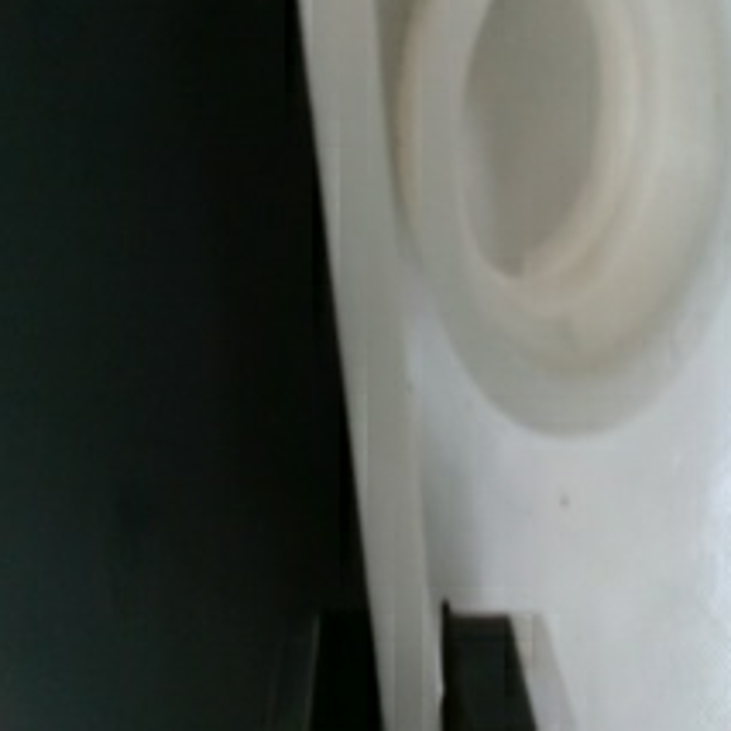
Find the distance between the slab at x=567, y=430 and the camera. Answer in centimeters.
Approximately 10.2 centimeters.
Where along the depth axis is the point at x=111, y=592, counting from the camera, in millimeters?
It's roughly 110 millimeters from the lens.
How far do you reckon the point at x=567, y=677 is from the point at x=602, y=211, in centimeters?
Close to 5.8 centimeters.
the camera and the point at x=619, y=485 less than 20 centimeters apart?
yes
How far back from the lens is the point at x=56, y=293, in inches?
Maybe 3.9 inches.
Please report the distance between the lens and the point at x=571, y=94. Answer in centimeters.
Approximately 7.9 centimeters.
